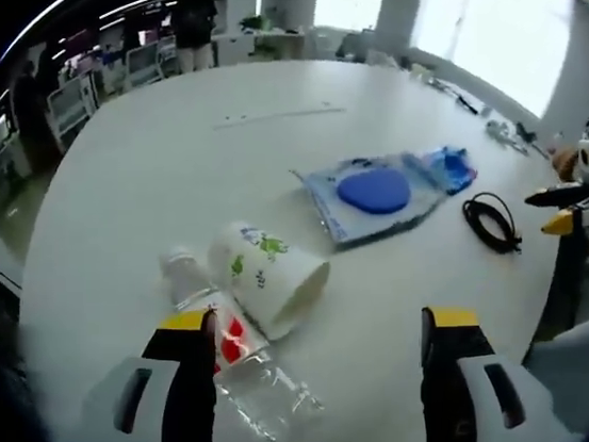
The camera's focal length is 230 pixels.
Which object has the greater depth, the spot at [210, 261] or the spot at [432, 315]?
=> The spot at [210, 261].
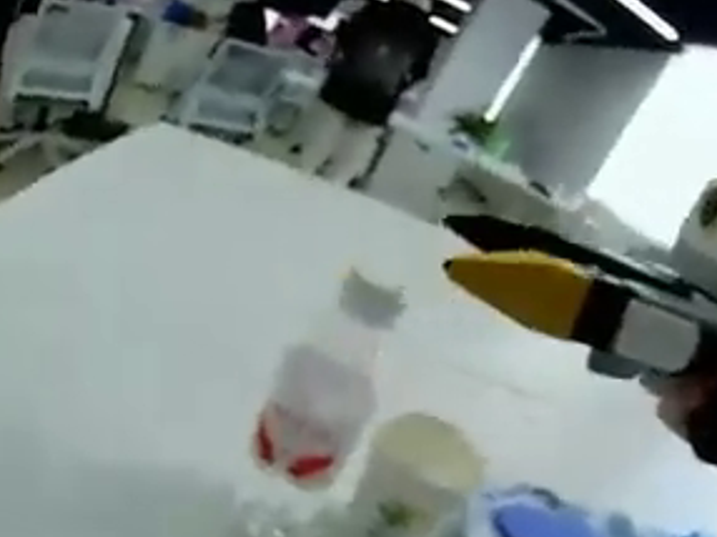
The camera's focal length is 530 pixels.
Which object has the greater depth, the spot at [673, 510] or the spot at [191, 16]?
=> The spot at [191, 16].
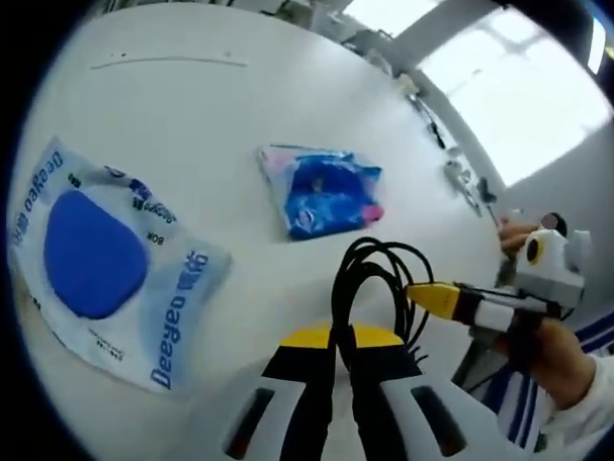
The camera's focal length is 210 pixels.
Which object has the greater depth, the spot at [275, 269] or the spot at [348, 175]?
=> The spot at [348, 175].
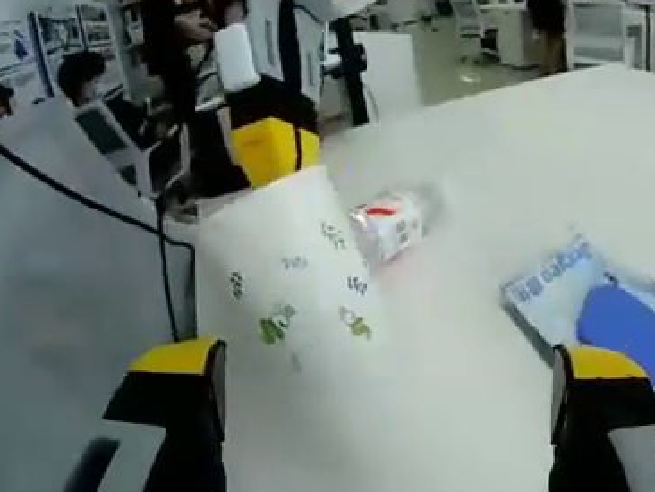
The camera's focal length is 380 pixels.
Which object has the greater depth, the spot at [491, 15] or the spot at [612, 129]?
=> The spot at [491, 15].
